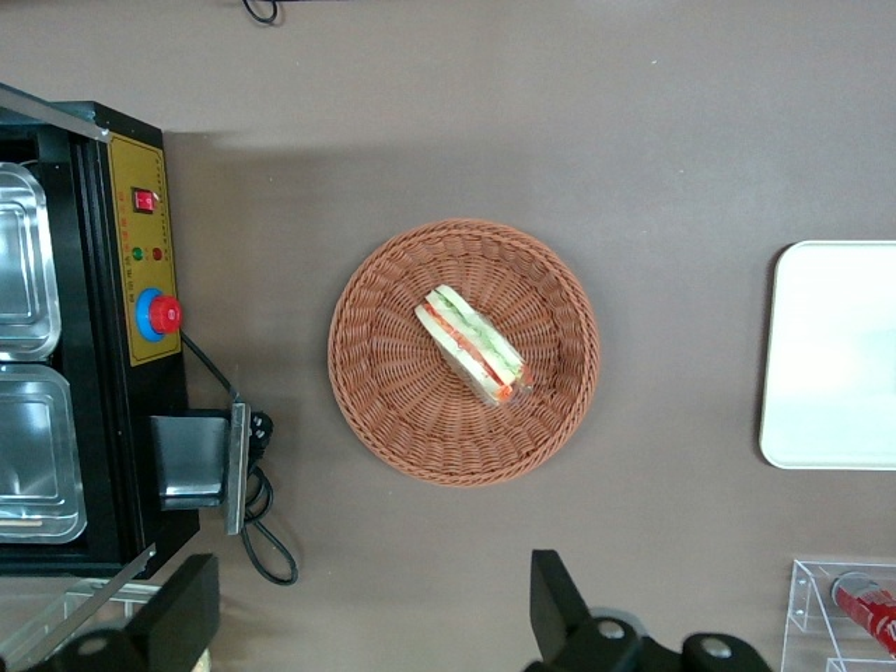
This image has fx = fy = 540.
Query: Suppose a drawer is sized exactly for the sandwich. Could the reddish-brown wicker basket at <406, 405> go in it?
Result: No
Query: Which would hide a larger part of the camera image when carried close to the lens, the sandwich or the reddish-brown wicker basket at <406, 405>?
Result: The reddish-brown wicker basket
